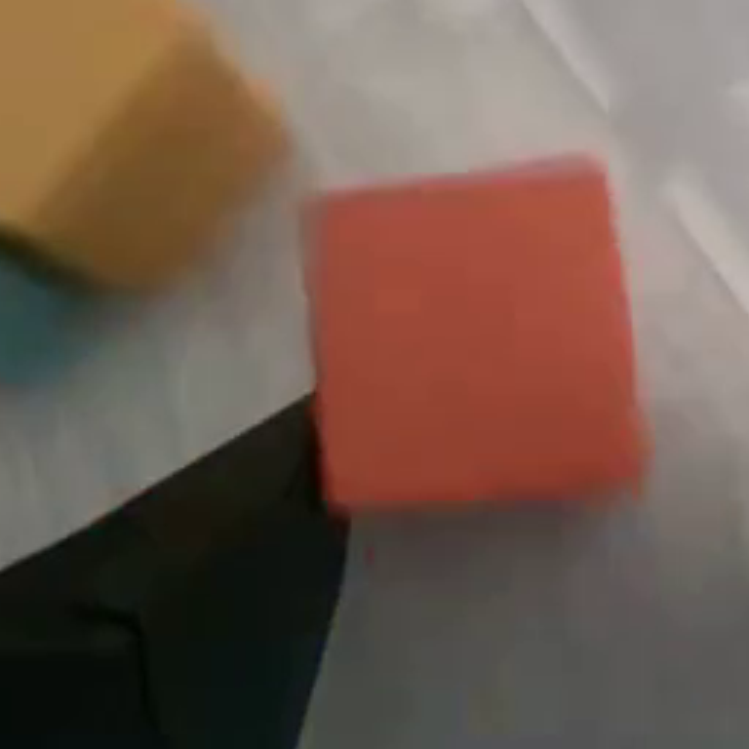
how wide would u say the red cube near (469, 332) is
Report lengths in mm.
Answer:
29
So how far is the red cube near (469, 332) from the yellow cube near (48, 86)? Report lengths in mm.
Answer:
52
